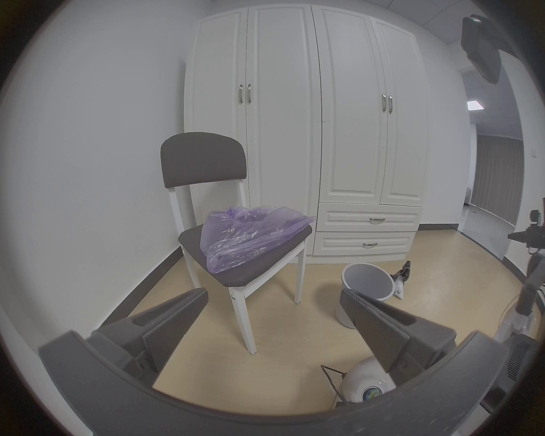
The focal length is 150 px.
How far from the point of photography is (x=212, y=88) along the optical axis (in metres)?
0.63

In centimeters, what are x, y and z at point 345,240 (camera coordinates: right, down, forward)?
(47.8, 14.2, 89.4)

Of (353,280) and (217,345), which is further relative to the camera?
(353,280)

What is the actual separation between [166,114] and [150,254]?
3.128ft

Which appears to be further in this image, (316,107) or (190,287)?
(190,287)

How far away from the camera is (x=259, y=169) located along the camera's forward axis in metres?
0.79

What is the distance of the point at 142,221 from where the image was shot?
0.70 m

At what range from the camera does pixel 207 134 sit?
52.5 centimetres

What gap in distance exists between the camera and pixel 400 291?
610mm

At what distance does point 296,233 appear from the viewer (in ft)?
1.47

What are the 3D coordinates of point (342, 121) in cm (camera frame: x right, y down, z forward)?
(37.4, -51.3, 64.6)

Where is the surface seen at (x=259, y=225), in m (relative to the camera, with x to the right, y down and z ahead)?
(-0.035, 0.018, 0.390)

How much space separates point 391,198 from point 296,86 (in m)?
0.85

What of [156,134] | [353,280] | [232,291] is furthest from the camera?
[156,134]

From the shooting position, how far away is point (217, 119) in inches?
27.47

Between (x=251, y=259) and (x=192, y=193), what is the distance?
762 millimetres

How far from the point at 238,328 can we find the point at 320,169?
2.916 ft

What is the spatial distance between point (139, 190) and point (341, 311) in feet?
4.05

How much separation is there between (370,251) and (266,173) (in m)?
0.88

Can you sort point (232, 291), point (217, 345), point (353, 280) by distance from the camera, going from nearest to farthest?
point (232, 291)
point (217, 345)
point (353, 280)

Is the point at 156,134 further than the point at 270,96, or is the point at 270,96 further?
the point at 156,134

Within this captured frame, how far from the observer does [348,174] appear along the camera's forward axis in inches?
29.39

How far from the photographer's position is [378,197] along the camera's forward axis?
2.523 ft
